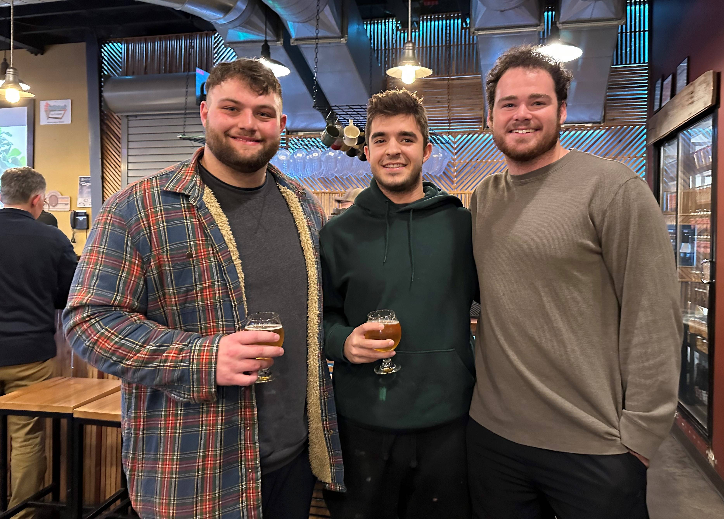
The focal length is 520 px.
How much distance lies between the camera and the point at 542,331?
1723mm

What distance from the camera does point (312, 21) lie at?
5.48 meters

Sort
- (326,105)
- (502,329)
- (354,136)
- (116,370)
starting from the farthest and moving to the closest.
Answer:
(326,105) → (354,136) → (502,329) → (116,370)

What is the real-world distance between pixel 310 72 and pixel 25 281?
467 centimetres

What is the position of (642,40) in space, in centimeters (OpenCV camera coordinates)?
(359, -279, 660)

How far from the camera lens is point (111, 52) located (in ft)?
26.4

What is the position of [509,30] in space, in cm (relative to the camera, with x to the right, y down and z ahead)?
(149, -231, 522)

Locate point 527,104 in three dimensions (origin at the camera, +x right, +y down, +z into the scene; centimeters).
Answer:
(59, -55, 183)

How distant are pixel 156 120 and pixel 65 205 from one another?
2.03 meters

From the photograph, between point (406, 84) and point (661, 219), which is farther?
point (406, 84)

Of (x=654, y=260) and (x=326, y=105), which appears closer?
(x=654, y=260)

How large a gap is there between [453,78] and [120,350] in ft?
21.8

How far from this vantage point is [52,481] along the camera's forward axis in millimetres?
3287

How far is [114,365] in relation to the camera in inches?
58.3

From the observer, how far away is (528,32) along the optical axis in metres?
5.20

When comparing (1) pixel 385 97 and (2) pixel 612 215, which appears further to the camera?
(1) pixel 385 97

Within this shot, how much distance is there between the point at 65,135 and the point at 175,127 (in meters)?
1.97

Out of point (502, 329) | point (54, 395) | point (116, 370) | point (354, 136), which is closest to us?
point (116, 370)

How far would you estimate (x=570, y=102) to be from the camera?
6180 mm

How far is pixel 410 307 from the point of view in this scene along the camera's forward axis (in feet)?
6.31

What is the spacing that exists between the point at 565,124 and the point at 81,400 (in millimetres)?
6162

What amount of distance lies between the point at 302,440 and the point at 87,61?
26.6 feet

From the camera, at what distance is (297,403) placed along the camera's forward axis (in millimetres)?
1832
